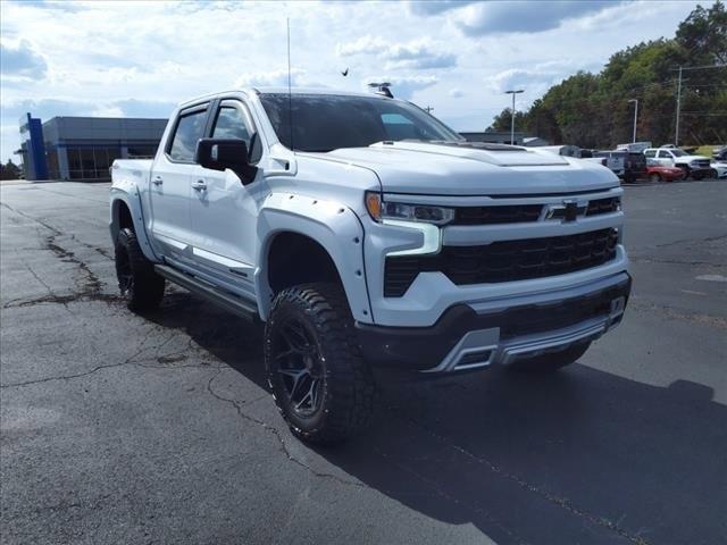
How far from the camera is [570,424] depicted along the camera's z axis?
3848 mm

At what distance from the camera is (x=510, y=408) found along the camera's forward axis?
4.12 metres

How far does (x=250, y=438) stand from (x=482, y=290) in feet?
5.67

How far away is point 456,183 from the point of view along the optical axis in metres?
3.01

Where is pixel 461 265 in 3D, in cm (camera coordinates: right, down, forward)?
(48, -4, 304)

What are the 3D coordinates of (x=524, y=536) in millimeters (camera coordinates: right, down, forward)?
(708, 1164, 2754)

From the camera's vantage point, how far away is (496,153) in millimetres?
3527

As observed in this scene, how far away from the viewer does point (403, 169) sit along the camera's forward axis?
3082mm

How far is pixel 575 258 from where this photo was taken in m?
3.49

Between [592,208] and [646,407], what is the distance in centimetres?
142

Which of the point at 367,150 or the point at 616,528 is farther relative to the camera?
the point at 367,150

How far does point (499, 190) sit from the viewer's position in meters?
3.10

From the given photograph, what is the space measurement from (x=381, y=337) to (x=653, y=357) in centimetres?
306

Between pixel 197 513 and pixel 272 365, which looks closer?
pixel 197 513

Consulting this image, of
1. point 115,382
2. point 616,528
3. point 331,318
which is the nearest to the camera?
point 616,528

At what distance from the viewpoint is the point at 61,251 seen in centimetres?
1153

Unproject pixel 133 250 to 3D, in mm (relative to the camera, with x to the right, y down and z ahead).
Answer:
(-2318, -223, 6297)

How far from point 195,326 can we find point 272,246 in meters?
2.72

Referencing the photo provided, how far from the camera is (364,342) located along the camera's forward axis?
3.08m

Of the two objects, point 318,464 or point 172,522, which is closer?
point 172,522

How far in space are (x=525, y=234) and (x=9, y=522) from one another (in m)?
2.85

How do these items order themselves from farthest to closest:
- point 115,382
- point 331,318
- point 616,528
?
point 115,382
point 331,318
point 616,528

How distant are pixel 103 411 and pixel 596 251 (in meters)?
3.34
